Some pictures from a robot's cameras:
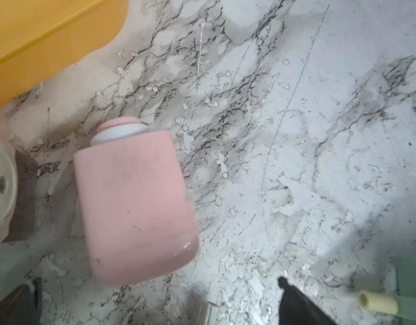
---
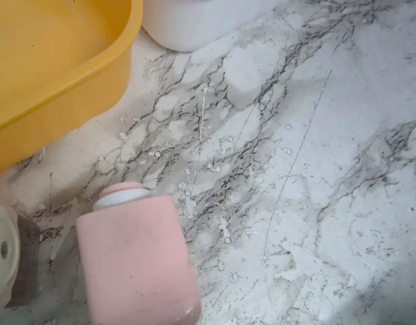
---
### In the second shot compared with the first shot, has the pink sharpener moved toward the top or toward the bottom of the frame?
Toward the bottom.

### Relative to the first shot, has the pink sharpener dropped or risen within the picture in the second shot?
Dropped.

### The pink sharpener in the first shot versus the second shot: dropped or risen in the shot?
Risen.

